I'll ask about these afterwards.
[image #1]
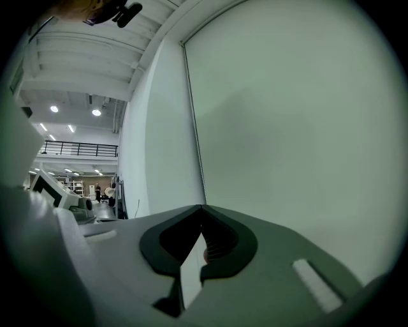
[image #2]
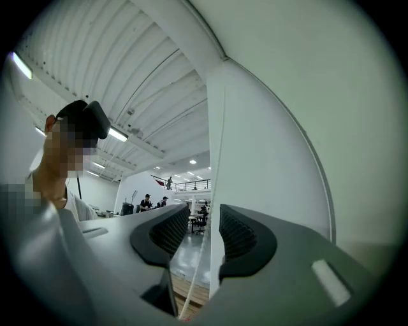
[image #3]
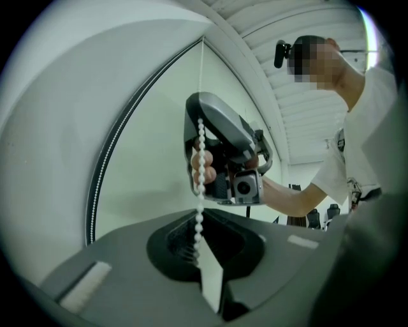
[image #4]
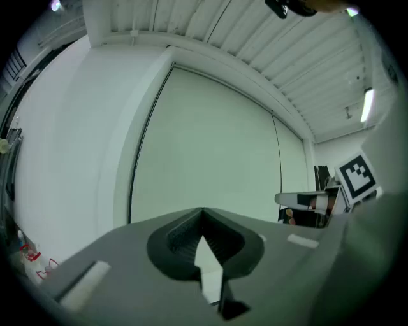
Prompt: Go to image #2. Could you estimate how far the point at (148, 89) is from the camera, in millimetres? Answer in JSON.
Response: {"answer_mm": 967}

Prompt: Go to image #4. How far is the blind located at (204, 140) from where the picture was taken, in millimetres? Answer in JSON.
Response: {"answer_mm": 734}

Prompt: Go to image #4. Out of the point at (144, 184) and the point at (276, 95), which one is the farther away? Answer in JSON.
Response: {"answer": "point at (276, 95)"}

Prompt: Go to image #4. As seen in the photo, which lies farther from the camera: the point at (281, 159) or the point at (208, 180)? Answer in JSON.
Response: {"answer": "point at (281, 159)"}

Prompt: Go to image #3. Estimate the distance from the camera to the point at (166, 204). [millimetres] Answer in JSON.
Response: {"answer_mm": 237}

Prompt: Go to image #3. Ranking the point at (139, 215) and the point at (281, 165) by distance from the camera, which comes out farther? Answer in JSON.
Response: {"answer": "point at (281, 165)"}

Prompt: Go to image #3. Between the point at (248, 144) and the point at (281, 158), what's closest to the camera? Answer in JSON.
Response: {"answer": "point at (248, 144)"}

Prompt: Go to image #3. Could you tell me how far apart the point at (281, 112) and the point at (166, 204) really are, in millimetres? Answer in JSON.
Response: {"answer_mm": 2047}

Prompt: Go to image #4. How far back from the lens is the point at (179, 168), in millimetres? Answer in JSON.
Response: {"answer_mm": 629}

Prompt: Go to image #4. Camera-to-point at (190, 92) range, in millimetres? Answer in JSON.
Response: {"answer_mm": 767}

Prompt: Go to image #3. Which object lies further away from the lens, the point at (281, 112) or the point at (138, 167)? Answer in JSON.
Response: {"answer": "point at (281, 112)"}

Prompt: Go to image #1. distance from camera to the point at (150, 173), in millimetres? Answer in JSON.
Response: {"answer_mm": 258}

